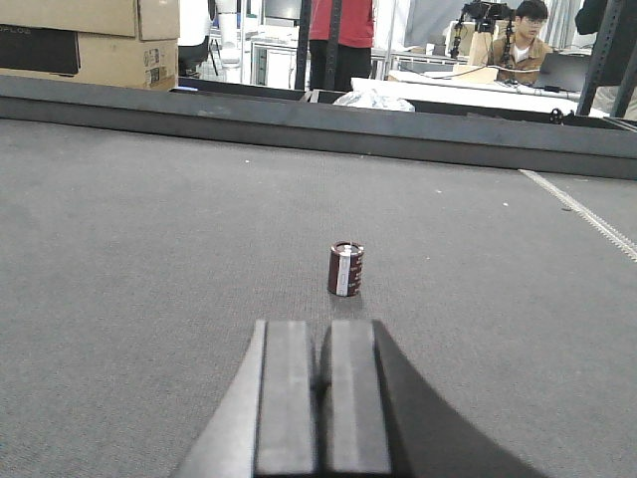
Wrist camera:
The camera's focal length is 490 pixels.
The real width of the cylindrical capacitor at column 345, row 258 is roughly 2.7 centimetres.
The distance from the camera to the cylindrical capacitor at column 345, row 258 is 42.2 centimetres.
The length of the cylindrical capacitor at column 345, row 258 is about 4.8 centimetres.
